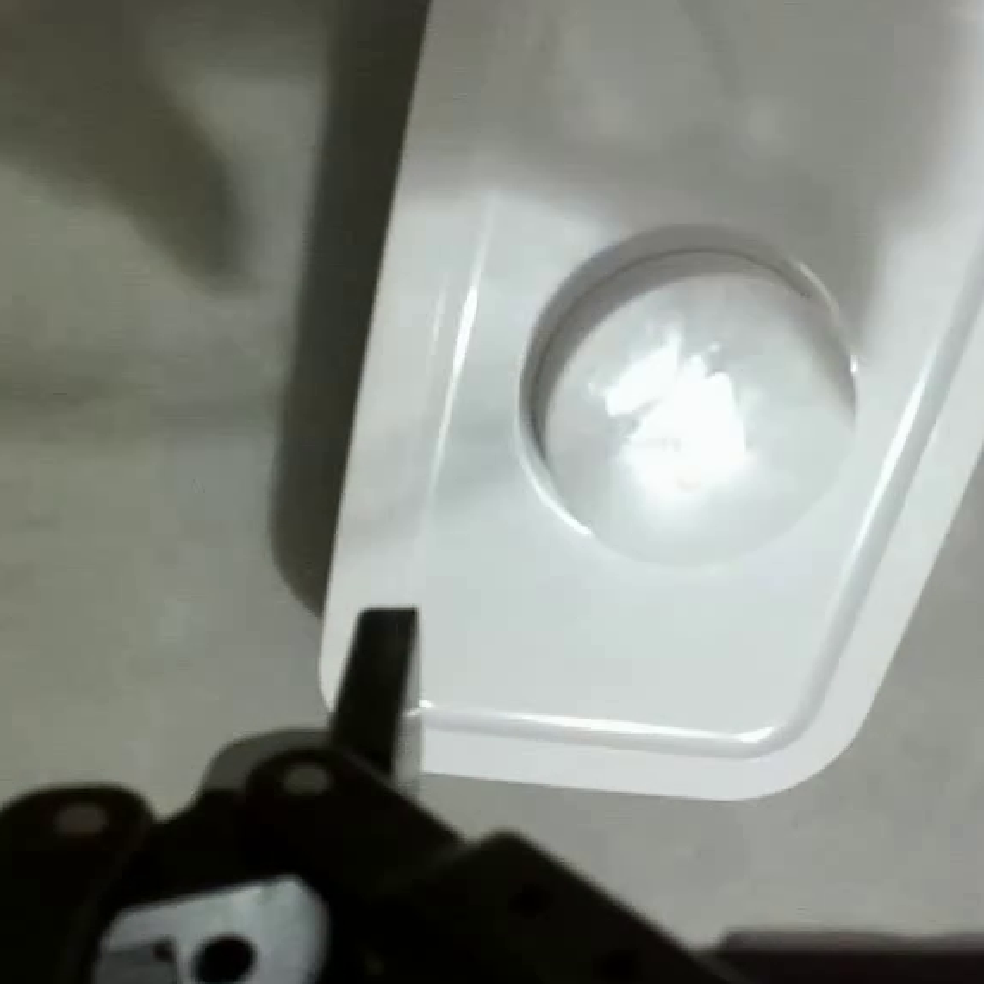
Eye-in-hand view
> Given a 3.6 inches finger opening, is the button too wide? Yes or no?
no
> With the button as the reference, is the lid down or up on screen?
down
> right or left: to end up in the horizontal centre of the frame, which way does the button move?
left
